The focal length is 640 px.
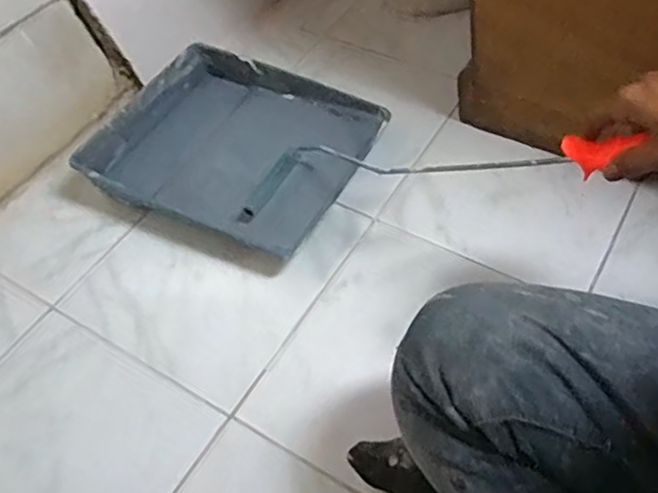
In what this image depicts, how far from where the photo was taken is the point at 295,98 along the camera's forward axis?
1.021m

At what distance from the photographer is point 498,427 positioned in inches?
17.93

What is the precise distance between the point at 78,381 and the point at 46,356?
0.202 ft

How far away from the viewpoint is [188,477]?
29.96 inches

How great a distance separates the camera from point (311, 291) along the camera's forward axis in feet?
2.761

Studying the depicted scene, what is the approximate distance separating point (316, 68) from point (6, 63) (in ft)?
1.498

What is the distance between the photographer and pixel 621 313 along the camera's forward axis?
488 mm

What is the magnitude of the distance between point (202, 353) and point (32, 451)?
202mm

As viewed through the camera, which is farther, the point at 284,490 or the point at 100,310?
the point at 100,310

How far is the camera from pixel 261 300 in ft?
2.817

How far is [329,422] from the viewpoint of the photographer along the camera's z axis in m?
0.753

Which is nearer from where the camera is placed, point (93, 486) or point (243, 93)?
point (93, 486)

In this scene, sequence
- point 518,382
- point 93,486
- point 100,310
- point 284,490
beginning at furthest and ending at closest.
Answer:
point 100,310
point 93,486
point 284,490
point 518,382

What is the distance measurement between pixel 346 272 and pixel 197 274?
0.201m

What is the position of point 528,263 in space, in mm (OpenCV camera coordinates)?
(267, 22, 816)

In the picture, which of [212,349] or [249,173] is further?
[249,173]

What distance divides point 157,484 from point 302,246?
0.314m

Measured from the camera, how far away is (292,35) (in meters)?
1.158

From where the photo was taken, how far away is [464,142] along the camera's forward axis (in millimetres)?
943

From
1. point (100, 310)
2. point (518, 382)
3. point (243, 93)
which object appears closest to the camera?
point (518, 382)

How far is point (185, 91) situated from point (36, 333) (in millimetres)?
412

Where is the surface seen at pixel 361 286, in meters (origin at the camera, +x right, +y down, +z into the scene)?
(0.047, 0.047, 0.825)

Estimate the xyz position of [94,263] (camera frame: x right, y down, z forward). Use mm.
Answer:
(-305, 16, 948)
